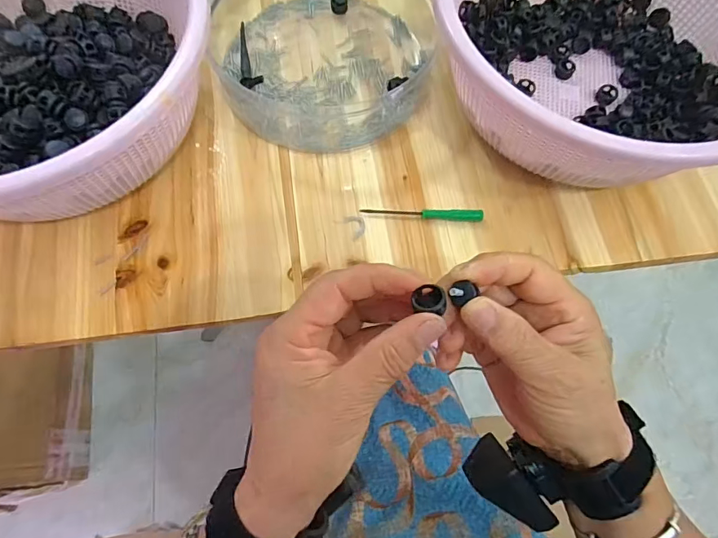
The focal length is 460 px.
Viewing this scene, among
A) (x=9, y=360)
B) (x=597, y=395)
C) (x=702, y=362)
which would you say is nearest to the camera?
(x=597, y=395)

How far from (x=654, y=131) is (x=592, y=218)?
0.275 feet

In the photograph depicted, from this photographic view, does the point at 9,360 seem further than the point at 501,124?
Yes

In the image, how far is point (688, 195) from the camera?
0.391 meters

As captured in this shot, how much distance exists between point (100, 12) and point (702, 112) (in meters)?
0.524

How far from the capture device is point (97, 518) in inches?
39.93

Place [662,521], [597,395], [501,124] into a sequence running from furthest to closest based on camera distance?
[501,124] → [662,521] → [597,395]

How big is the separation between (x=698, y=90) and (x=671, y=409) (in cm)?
97.1

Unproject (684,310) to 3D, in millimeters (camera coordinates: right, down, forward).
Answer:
(845, 109, 1183)

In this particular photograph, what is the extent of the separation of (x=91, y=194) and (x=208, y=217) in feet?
0.272

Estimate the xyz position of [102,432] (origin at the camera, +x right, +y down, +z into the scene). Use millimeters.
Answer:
(-587, 374, 1040)

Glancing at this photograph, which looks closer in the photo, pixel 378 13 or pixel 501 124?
pixel 501 124

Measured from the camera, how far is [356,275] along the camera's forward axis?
0.727 ft

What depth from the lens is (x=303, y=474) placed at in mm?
204

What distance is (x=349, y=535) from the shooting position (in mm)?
415

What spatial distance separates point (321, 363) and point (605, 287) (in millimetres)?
1223

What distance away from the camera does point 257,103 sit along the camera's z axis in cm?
40.2

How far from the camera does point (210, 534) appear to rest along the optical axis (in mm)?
220

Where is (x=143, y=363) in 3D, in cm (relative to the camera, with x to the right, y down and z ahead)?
(-50.9, 22.2, 107.3)

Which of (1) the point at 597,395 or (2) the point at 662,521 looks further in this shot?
(2) the point at 662,521

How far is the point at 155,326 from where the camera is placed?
13.25 inches

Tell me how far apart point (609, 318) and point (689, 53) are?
95.2 cm

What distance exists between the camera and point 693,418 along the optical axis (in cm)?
108.9
